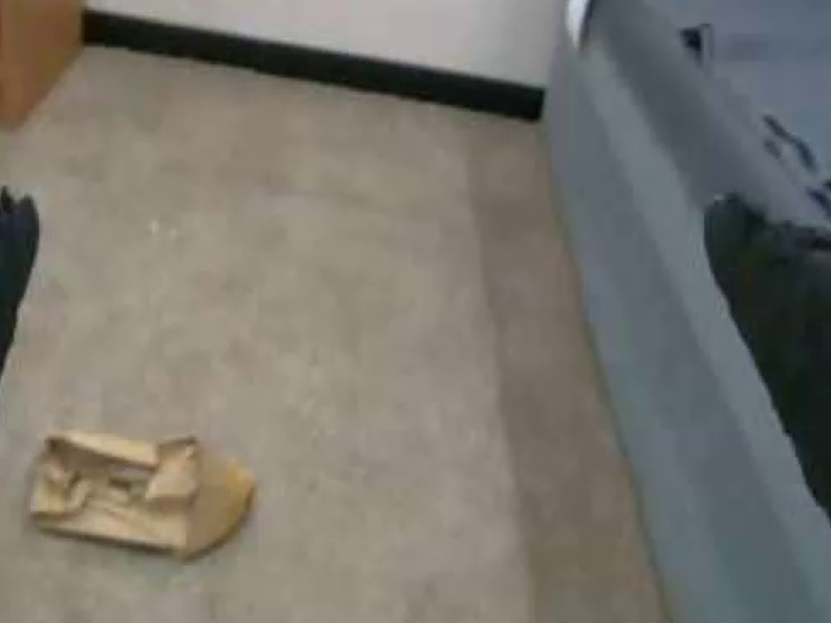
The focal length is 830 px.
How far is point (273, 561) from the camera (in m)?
0.691
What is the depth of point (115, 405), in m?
0.806
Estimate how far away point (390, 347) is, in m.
0.931
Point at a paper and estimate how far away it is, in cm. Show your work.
Position in the image: (139, 490)
Edges: (36, 469), (248, 510)
Size in the image = sqrt((248 - 36)^2 + (510 - 469)^2) = 216 px
True size ≈ 17.8 cm
Distance = focal length * true size / size in the image = 830 * 17.8 / 216 = 68.4 cm
